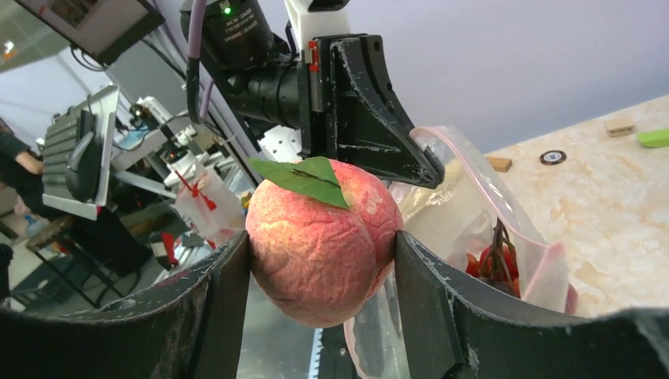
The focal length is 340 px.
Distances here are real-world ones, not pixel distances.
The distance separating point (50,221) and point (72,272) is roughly 46.1 cm.
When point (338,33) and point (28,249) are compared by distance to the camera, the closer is point (338,33).
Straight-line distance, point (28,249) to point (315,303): 330.7 cm.
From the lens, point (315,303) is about 12.5 cm away.
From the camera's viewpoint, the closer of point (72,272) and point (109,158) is point (109,158).
